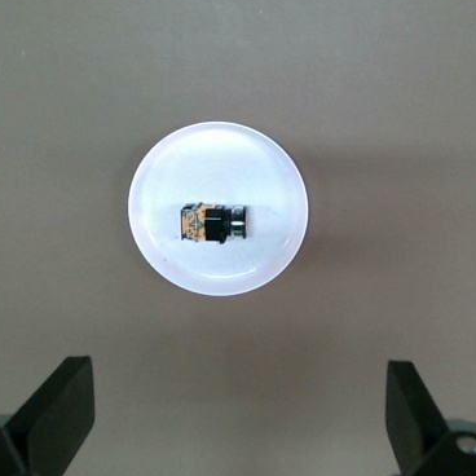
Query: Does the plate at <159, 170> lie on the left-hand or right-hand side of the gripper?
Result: left
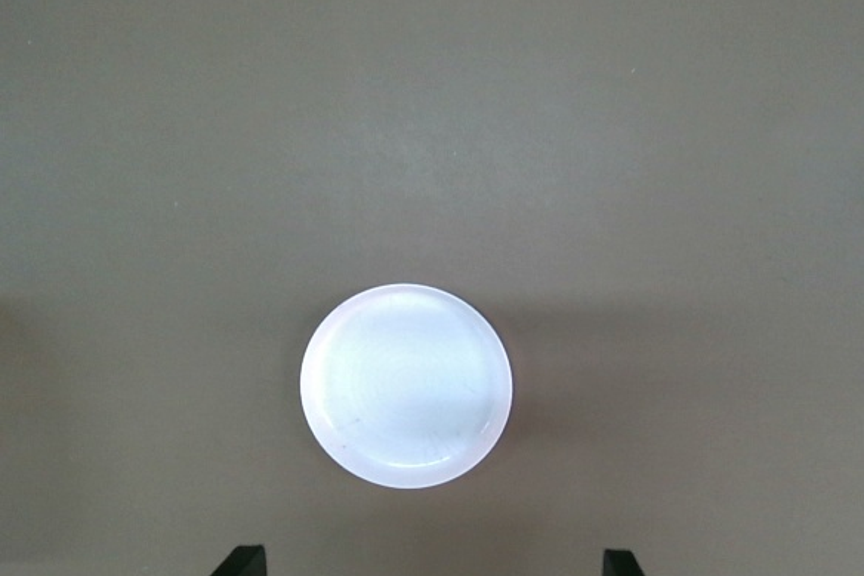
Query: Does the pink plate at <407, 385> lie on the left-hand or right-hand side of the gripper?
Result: left
